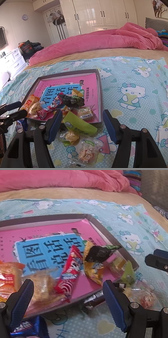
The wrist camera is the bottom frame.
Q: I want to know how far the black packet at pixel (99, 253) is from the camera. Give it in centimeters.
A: Maybe 20.9 cm.
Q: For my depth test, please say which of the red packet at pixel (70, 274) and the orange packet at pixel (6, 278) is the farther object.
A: The red packet is the more distant one.
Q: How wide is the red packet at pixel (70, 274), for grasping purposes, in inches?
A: That'd be about 1.2 in.
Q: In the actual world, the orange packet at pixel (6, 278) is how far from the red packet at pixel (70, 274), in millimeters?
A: approx 104 mm
